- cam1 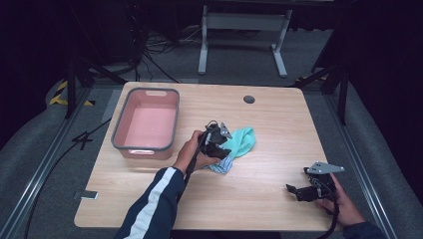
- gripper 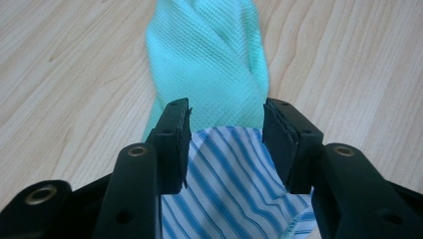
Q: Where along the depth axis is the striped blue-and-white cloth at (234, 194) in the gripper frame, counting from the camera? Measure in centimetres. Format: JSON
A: {"estimate_cm": 11.9}
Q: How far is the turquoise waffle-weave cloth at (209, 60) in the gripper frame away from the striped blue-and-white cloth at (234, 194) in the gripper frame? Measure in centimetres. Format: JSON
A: {"estimate_cm": 9.1}
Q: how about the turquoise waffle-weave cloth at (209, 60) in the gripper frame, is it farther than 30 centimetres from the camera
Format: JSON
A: {"estimate": false}
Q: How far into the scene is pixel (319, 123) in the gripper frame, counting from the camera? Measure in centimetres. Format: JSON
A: {"estimate_cm": 15.5}
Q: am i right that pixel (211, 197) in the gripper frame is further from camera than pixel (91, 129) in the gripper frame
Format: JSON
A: {"estimate": false}
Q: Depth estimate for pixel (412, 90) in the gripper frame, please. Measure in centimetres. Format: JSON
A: {"estimate_cm": 15.7}
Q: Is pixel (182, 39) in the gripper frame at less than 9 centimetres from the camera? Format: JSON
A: {"estimate": false}
